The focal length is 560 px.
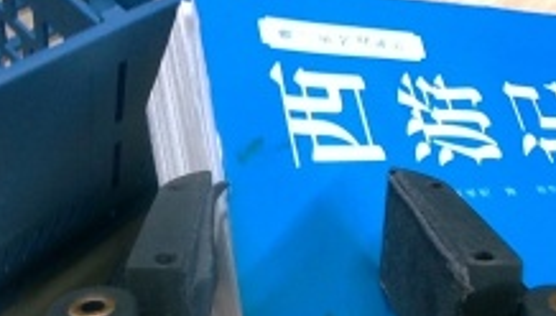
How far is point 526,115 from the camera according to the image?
0.153 metres

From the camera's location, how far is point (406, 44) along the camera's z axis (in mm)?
153

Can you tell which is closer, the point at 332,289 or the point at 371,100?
the point at 332,289

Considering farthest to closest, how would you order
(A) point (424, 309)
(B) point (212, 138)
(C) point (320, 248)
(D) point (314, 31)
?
1. (D) point (314, 31)
2. (B) point (212, 138)
3. (C) point (320, 248)
4. (A) point (424, 309)

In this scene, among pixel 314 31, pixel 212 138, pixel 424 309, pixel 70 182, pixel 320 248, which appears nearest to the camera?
pixel 424 309

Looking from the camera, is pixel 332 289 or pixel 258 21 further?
pixel 258 21

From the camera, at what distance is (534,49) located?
0.170m

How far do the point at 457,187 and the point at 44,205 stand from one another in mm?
121

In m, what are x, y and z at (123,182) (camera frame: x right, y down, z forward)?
(-0.057, 0.009, 0.199)

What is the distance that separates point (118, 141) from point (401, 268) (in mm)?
118

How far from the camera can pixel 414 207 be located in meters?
0.082

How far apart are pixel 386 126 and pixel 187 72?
0.049 meters

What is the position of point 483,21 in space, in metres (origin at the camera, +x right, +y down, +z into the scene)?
(0.060, -0.040, 0.168)

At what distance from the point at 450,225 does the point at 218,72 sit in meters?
0.069

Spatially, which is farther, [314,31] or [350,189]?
[314,31]

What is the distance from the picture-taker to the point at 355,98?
13.7 cm

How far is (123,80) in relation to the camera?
0.511 feet

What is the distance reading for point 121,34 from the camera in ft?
0.465

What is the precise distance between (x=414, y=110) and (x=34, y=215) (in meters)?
0.116

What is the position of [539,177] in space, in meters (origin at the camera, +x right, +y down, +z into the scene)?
(0.066, 0.005, 0.143)

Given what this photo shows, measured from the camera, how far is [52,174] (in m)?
0.159

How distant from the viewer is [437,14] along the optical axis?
0.537 feet

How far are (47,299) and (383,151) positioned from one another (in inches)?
5.25
